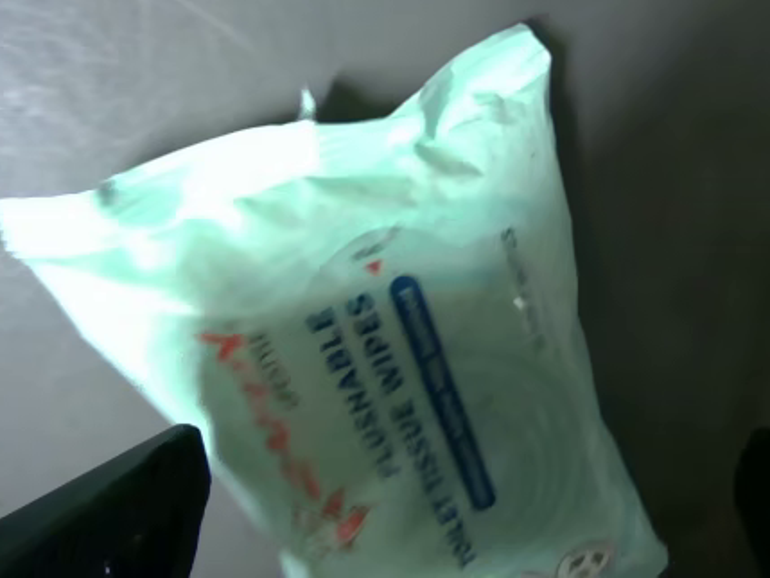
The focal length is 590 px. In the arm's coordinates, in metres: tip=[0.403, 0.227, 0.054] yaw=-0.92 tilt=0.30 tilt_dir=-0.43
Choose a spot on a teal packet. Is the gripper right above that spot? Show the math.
Teal packet: at (313, 273)
Spot straight below the gripper: (451, 437)
Offset right in the picture ≈ -0.021 m
Offset up in the picture ≈ 0.031 m
Picture right, in the arm's axes = (cos(yaw), sin(yaw)) = (cos(-0.92), sin(-0.92)) = (0.606, -0.796)
Picture up, in the arm's axes = (-sin(yaw), cos(yaw)) = (0.796, 0.606)
Move = offset right · picture right + offset up · picture up = -0.021 · (0.606, -0.796) + 0.031 · (0.796, 0.606) = (0.012, 0.036) m
New position = tip + move = (0.403, 0.227) + (0.012, 0.036) = (0.415, 0.263) m
Length of the move = √(0.012² + 0.036²) = 0.038 m
Lined up (within 0.02 m)? 0.038 ≥ 0.02, so no
